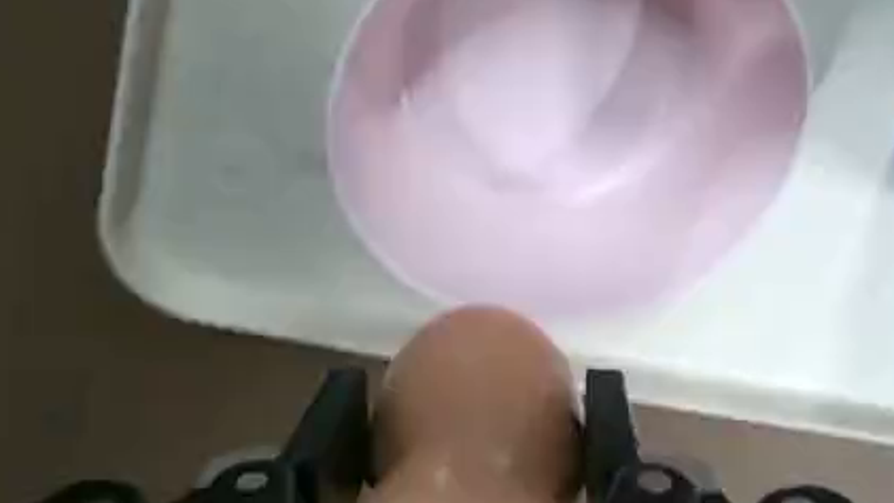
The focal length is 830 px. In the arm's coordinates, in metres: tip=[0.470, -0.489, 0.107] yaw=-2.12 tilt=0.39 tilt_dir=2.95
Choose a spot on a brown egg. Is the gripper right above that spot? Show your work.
Brown egg: at (470, 444)
Spot straight below the gripper: (478, 410)
Error right in the image ≈ -0.003 m
Error up in the image ≈ 0.009 m (measured in the arm's xy plane; from this camera angle, the point appears below the landing spot)
Image right, in the arm's axes = (cos(yaw), sin(yaw)) = (cos(-2.12), sin(-2.12)) = (-0.522, -0.853)
Image up, in the arm's axes = (-sin(yaw), cos(yaw)) = (0.853, -0.522)
Move = error right × image right + error up × image up = -0.003 × (-0.522, -0.853) + 0.009 × (0.853, -0.522) = (0.009, -0.002) m
New position = tip + move = (0.470, -0.489) + (0.009, -0.002) = (0.479, -0.491) m
Length of the move = √(0.009² + (-0.002)²) = 0.009 m
Lined up (within 0.02 m)? 0.009 < 0.02, so yes
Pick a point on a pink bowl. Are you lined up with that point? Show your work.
Pink bowl: at (570, 100)
Spot straight below the gripper: (478, 410)
Error right in the image ≈ 0.036 m
Error up in the image ≈ 0.014 m
Image right, in the arm's axes = (cos(yaw), sin(yaw)) = (cos(-2.12), sin(-2.12)) = (-0.522, -0.853)
Image up, in the arm's axes = (-sin(yaw), cos(yaw)) = (0.853, -0.522)
Move = error right × image right + error up × image up = 0.036 × (-0.522, -0.853) + 0.014 × (0.853, -0.522) = (-0.007, -0.038) m
New position = tip + move = (0.470, -0.489) + (-0.007, -0.038) = (0.463, -0.527) m
Length of the move = √((-0.007)² + (-0.038)²) = 0.039 m
Lined up (within 0.02 m)? 0.039 ≥ 0.02, so no
